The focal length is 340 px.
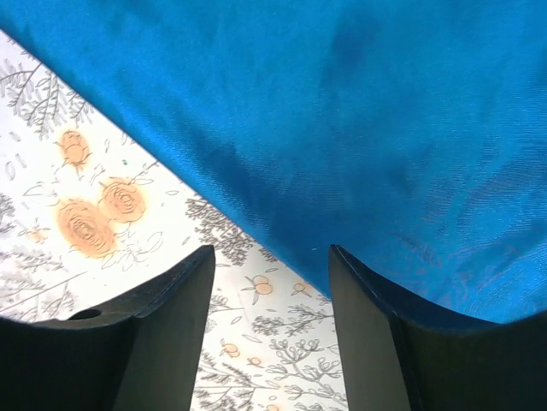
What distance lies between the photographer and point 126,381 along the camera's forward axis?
62 mm

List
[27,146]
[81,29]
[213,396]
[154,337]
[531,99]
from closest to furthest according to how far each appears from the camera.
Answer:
1. [154,337]
2. [531,99]
3. [81,29]
4. [27,146]
5. [213,396]

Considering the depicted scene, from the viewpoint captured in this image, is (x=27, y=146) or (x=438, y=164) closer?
(x=438, y=164)

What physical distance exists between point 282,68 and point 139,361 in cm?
12.4

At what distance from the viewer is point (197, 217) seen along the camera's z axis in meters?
0.19

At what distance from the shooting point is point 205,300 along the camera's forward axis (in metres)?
0.13

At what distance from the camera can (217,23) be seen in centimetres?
14.1

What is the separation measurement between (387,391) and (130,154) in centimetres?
16.7

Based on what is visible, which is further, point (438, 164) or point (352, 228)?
point (352, 228)

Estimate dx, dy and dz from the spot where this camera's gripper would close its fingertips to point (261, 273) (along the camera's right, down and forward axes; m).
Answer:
(-0.006, 0.019, 0.053)

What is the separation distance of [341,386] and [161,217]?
0.555 ft

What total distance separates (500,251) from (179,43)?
7.02 inches

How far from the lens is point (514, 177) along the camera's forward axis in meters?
0.14

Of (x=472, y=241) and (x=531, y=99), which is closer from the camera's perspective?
(x=531, y=99)

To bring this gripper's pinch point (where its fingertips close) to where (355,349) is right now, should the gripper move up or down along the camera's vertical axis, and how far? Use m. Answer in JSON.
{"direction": "down", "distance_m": 0.022}

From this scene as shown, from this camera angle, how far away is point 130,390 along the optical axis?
67 millimetres

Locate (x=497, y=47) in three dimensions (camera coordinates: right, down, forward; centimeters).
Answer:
(8.4, -6.1, 12.4)

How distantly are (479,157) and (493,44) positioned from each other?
44 millimetres

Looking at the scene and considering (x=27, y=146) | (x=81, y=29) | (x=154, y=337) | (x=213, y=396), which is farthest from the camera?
(x=213, y=396)

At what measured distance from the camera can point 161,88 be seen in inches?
6.21

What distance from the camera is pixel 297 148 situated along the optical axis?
159mm

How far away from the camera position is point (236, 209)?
0.18 meters

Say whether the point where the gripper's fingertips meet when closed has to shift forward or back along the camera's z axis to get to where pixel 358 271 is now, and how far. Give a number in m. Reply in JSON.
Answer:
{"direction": "back", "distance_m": 0.042}

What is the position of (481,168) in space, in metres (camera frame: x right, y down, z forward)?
(0.091, -0.018, 0.145)

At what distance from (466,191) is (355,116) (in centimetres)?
6.1

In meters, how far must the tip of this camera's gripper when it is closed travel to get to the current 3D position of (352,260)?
0.04

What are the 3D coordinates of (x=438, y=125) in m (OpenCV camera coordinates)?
(0.070, -0.035, 0.141)
